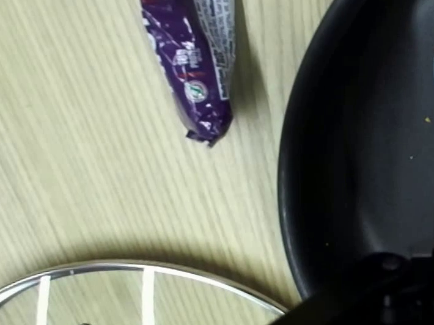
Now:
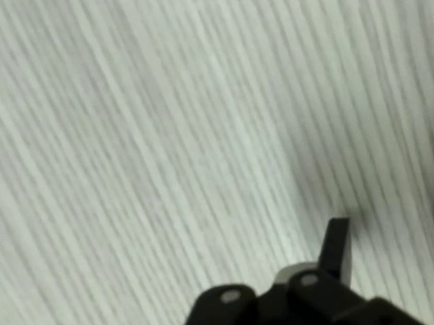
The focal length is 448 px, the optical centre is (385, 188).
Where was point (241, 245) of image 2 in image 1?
out of view
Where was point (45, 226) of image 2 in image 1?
out of view
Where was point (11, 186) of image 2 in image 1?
out of view
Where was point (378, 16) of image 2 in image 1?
out of view
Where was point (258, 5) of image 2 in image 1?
out of view
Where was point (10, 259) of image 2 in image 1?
out of view
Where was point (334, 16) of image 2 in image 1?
out of view
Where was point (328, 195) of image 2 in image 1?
out of view
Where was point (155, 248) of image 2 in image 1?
out of view
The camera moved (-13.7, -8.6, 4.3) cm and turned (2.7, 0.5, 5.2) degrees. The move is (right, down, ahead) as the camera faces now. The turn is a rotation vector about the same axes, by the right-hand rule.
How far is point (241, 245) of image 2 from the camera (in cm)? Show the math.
In image 1: out of view, so can't triangulate
Depth by eye ≈ 16.9 cm
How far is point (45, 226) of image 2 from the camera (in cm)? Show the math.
In image 1: out of view, so can't triangulate
Depth by eye ≈ 16.4 cm
